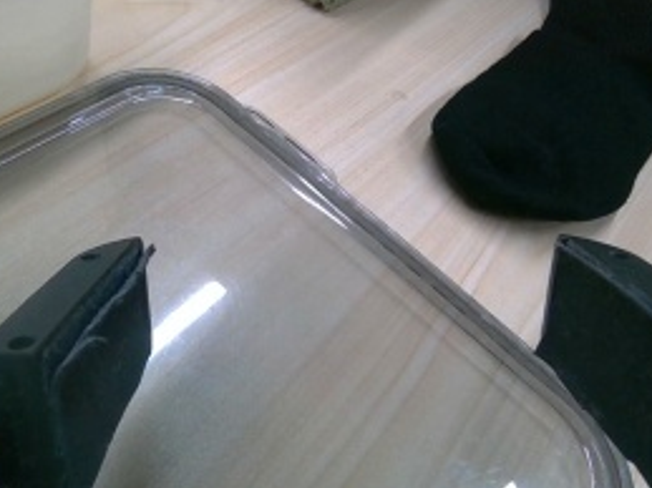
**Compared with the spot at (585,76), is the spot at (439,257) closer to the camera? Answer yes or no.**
Yes

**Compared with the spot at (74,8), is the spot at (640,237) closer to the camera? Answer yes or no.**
No

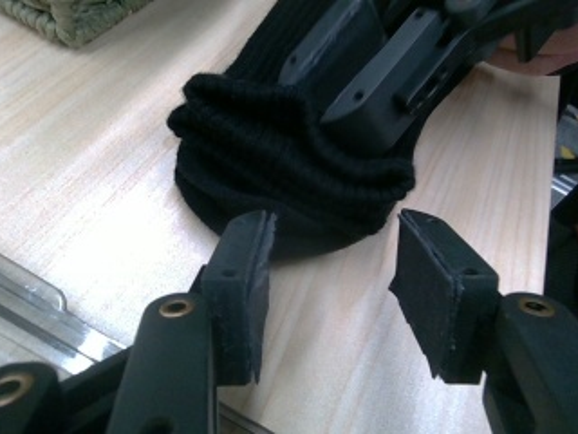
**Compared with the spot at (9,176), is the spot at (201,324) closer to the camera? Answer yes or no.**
Yes

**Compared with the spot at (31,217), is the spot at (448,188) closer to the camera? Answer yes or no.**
No

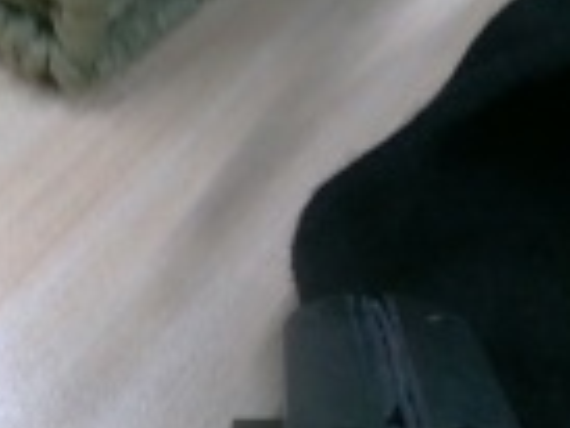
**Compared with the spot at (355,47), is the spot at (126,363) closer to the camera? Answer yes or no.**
Yes

